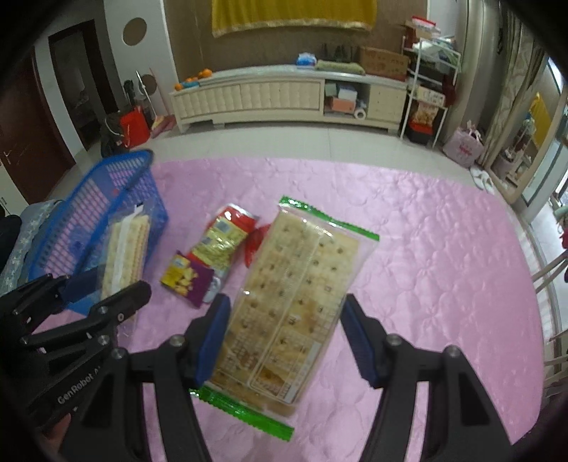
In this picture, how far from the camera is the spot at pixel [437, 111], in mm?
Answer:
1014 mm
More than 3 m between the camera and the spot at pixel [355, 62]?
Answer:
No
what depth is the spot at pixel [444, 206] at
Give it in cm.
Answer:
31.1 cm
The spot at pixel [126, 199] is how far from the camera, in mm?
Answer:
210 mm
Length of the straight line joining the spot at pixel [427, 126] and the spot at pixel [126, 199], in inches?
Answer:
66.4 in
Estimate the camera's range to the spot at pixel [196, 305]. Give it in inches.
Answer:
9.2 in
